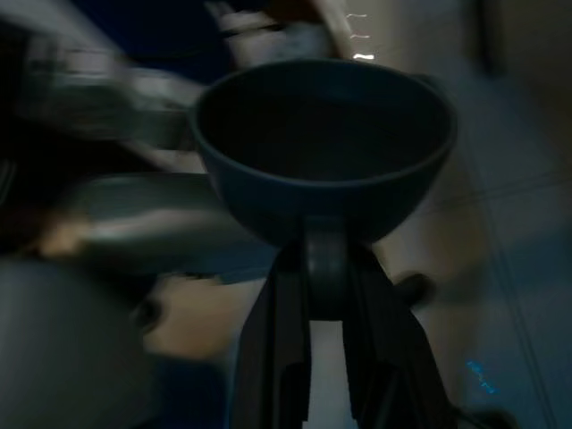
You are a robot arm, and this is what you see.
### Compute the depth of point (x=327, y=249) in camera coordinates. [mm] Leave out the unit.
89

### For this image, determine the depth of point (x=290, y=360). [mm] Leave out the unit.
66

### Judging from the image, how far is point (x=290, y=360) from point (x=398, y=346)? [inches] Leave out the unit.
0.8

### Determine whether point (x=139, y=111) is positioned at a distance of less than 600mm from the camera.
Yep

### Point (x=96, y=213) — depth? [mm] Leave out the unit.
256

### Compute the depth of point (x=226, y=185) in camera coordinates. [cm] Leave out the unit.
10.7

